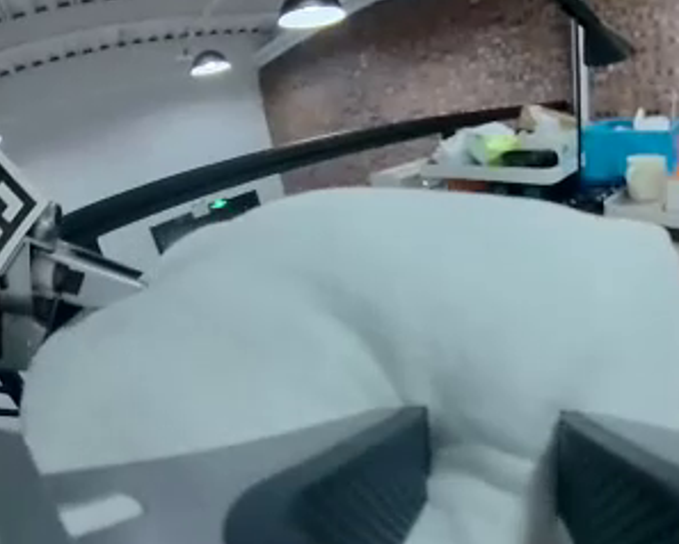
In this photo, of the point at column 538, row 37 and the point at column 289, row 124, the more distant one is the point at column 289, row 124.
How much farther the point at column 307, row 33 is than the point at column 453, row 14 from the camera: 1.83 m.
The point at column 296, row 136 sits 5.79 m from the camera.
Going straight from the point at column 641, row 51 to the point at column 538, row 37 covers 0.87 m.
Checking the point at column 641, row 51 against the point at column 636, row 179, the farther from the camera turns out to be the point at column 641, row 51.
